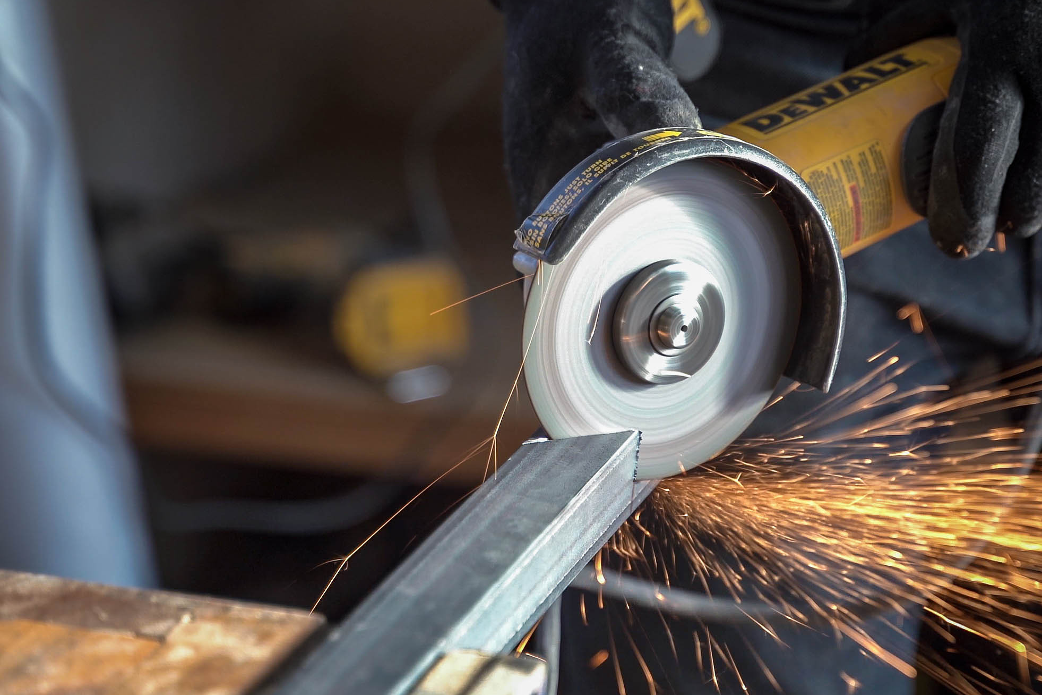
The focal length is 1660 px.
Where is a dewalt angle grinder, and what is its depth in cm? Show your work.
Pixel: (717, 258)
Edge pixels: (538, 413), (957, 51)
Size in pixels = sqrt((957 - 538)^2 + (413 - 51)^2) = 554 px
Actual size ≈ 22.2 cm
Depth = focal length * actual size / size in pixels = 1660 * 22.2 / 554 = 66.5 cm
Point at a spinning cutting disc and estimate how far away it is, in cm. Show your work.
Pixel: (666, 318)
Edge pixels: (582, 434), (754, 184)
Size in pixels = sqrt((754 - 582)^2 + (434 - 184)^2) = 303 px
Actual size ≈ 12.0 cm
Depth = focal length * actual size / size in pixels = 1660 * 12.0 / 303 = 65.7 cm
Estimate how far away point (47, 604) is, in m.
0.53
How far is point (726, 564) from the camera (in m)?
0.85
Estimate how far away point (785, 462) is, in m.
0.84
